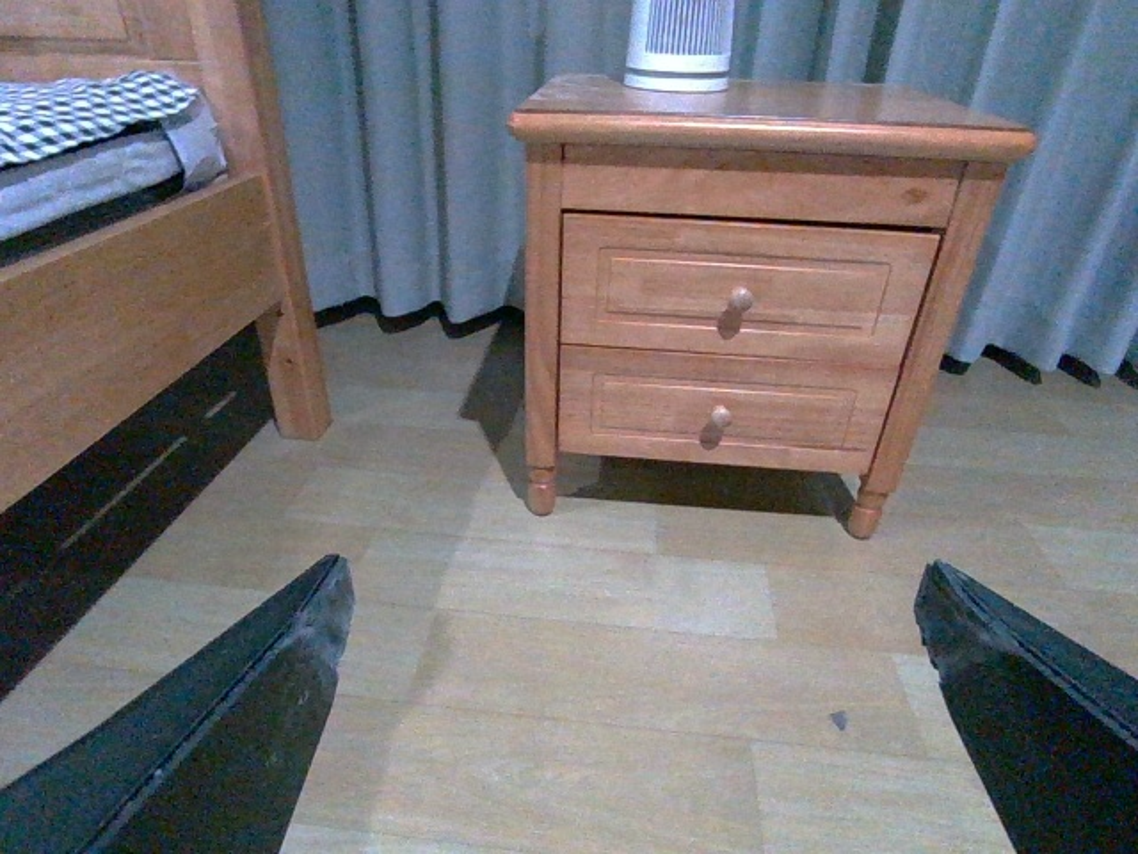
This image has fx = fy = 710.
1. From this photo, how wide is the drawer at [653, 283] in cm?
Around 13.5 centimeters.
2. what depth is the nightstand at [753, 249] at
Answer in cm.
Around 69.7 centimeters.
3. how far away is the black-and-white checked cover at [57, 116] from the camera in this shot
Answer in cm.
Around 60.8 centimeters.
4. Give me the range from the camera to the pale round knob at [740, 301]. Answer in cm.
Around 71.8 centimeters.
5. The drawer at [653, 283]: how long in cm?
Around 36.2 centimeters.
